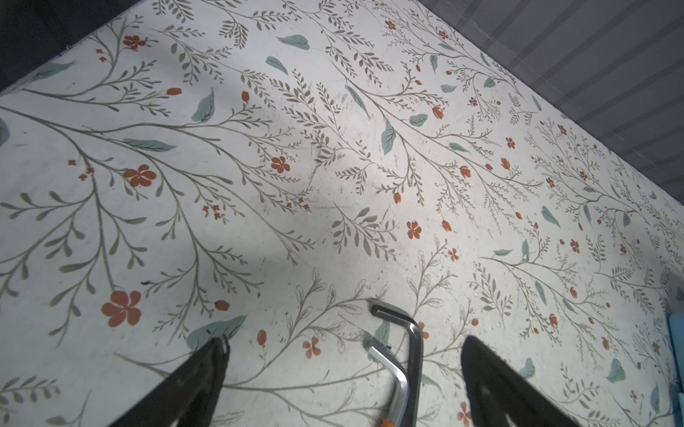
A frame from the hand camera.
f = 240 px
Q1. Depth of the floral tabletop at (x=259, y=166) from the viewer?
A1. 18.7 centimetres

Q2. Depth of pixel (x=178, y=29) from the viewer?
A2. 20.1 centimetres

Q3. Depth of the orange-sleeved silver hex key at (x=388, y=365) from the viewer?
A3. 16.5 centimetres

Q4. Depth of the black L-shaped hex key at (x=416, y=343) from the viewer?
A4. 18.4 centimetres

